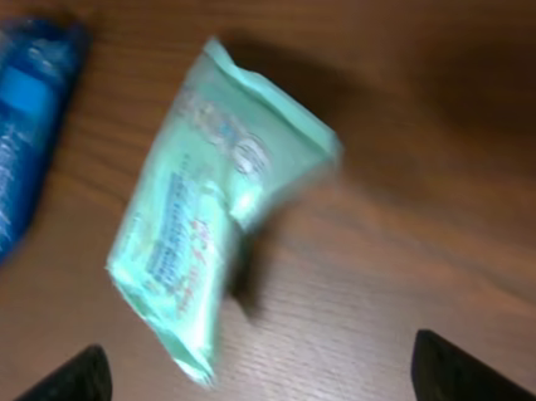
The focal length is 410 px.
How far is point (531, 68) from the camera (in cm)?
14.9
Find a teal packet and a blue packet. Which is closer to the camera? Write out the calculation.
Teal packet: pixel (242, 143), depth: about 14.8 cm
Blue packet: pixel (9, 98), depth: about 20.3 cm
Comparison: 14.8 < 20.3
Closer to the camera: teal packet
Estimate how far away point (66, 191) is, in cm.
23.5
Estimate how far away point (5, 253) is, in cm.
24.1
